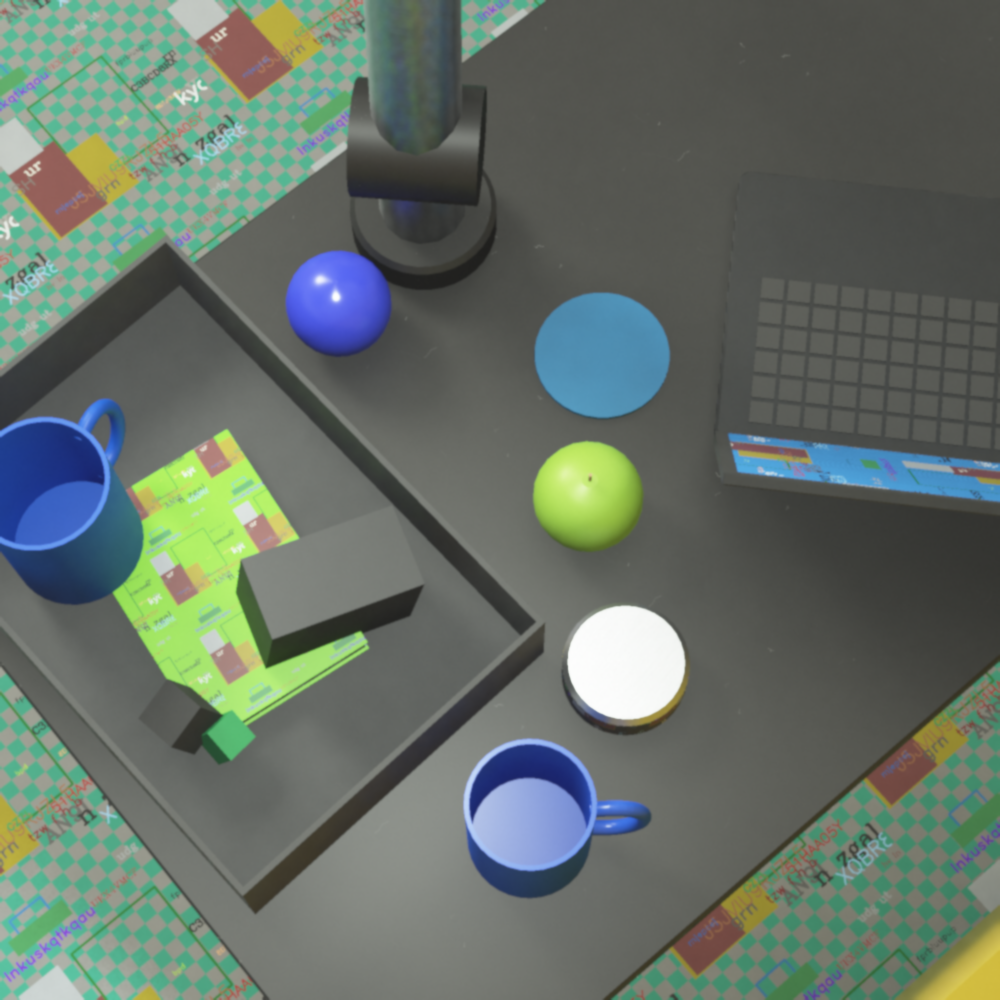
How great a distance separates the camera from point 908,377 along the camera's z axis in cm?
161.1

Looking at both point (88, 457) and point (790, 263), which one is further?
point (790, 263)

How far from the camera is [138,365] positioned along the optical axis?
1627mm

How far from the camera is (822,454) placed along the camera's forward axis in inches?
60.42

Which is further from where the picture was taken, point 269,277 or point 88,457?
point 269,277

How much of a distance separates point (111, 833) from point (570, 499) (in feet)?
2.669

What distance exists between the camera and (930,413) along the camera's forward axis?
1602 millimetres

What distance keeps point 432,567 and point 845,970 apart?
2.467 feet

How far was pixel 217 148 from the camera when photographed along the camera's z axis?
238.8 centimetres

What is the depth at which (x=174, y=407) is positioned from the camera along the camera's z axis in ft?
5.305

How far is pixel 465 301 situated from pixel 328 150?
78.8cm

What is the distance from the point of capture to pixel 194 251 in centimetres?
235.0

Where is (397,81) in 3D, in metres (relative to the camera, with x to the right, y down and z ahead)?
(-0.064, -0.263, 1.441)

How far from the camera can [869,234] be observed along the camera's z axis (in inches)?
64.88

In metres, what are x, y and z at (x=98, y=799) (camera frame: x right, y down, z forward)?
(-0.379, 0.283, 2.165)

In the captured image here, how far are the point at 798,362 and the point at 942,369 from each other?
101mm
